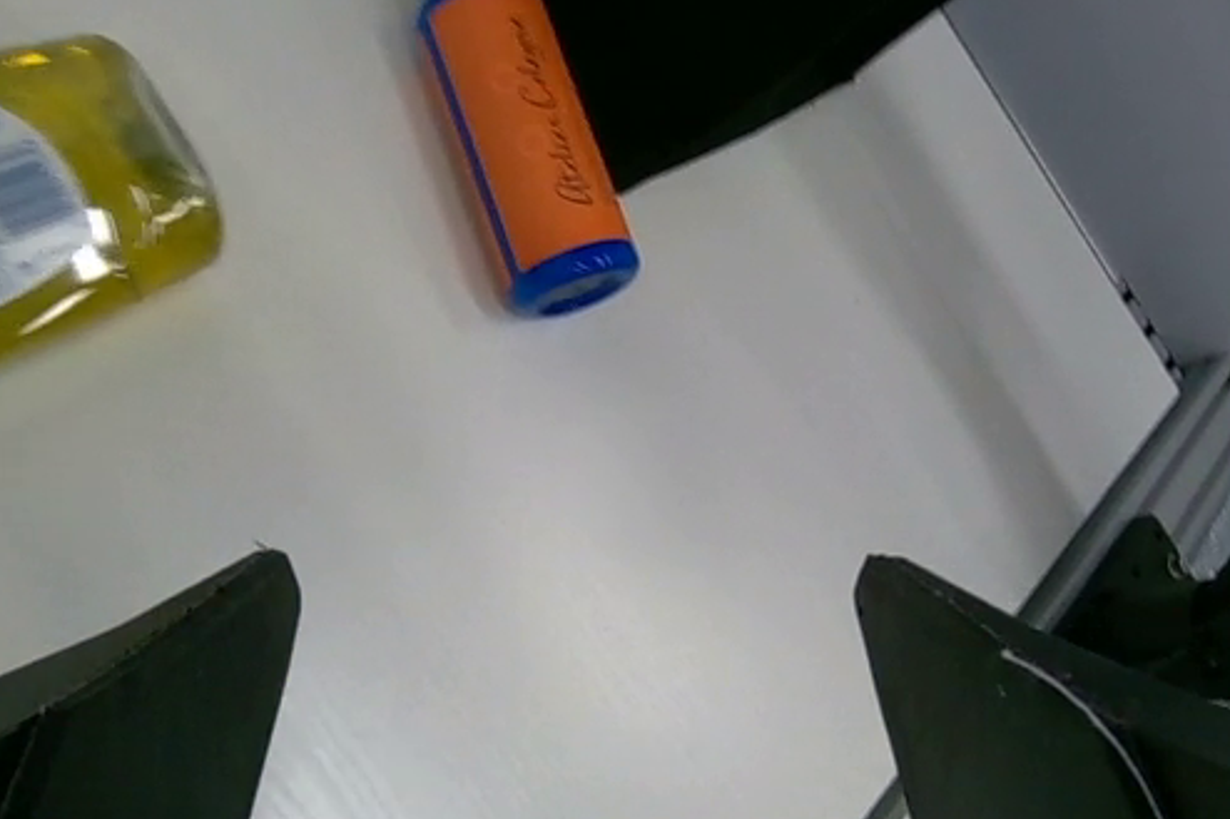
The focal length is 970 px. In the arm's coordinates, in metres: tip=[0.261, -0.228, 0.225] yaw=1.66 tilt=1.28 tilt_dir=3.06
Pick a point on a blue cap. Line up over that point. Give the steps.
Blue cap: at (578, 280)
Going straight down, the gripper lands at: (274, 715)
Error right in the image: about 0.086 m
Error up in the image: about 0.167 m
Image right, in the arm's axes = (cos(yaw), sin(yaw)) = (cos(1.66), sin(1.66)) = (-0.089, 0.996)
Image up, in the arm's axes = (-sin(yaw), cos(yaw)) = (-0.996, -0.089)
Move = error right * image right + error up * image up = 0.086 * (-0.089, 0.996) + 0.167 * (-0.996, -0.089) = (-0.174, 0.071) m
Target = tip + move = (0.261, -0.228) + (-0.174, 0.071) = (0.087, -0.157) m
Length of the move = sqrt((-0.174)^2 + 0.071^2) = 0.188 m
Lined up to begin with (within 0.02 m)? 0.188 >= 0.02, so no
